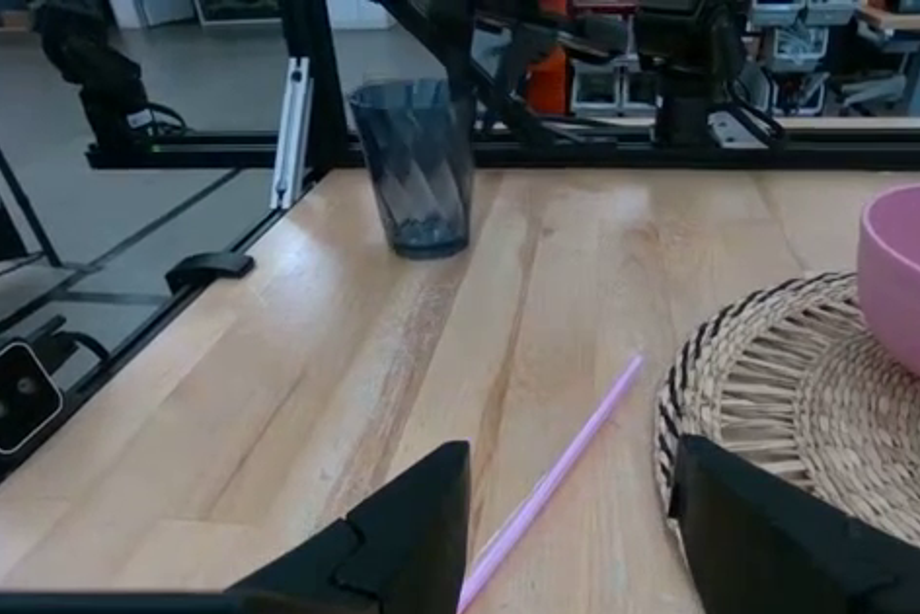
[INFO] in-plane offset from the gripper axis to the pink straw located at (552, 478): right by 1.0cm; down by 9.6cm
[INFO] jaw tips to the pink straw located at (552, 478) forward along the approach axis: 15.1cm
